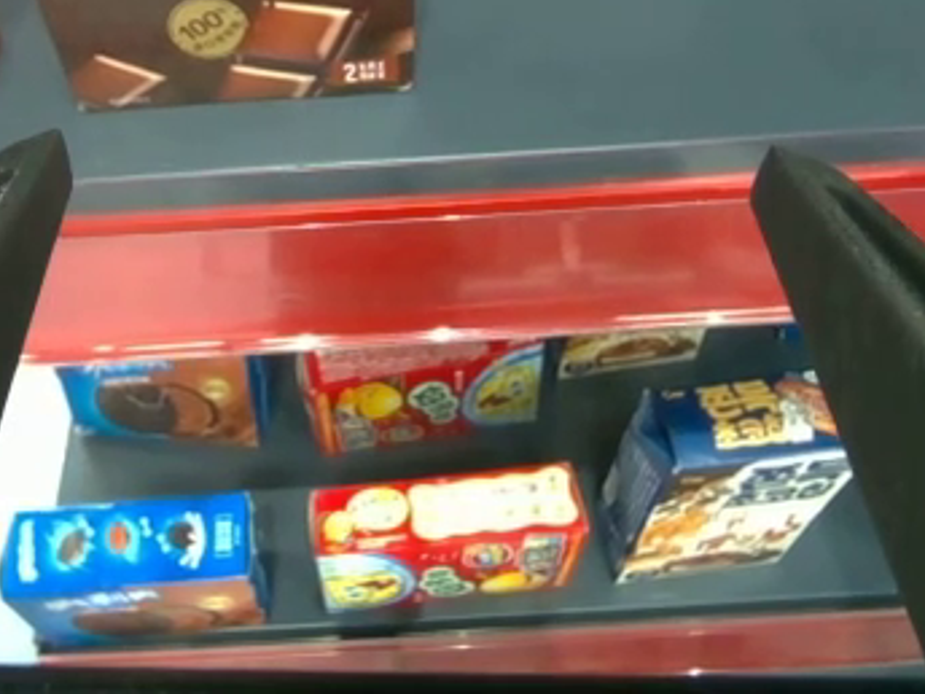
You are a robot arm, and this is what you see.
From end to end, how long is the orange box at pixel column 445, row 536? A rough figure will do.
Approx. 6 in.
